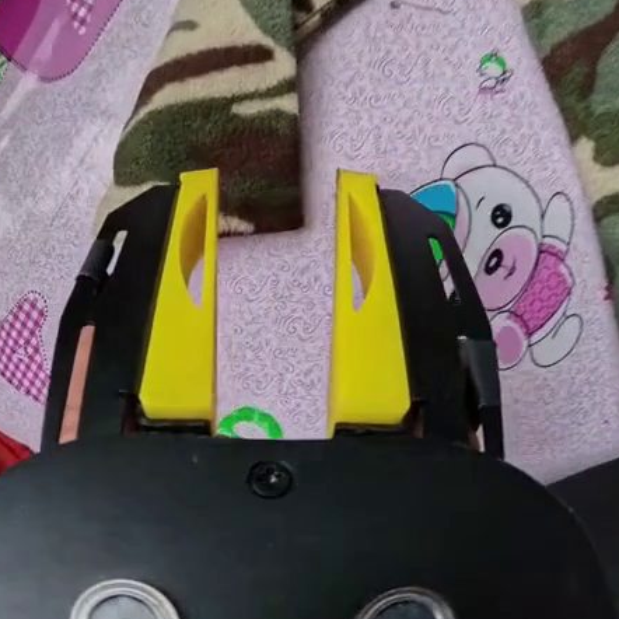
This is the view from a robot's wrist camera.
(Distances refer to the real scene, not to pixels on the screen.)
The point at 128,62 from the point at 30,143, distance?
135 mm
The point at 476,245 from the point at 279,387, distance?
191 mm
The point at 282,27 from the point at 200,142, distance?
97 mm
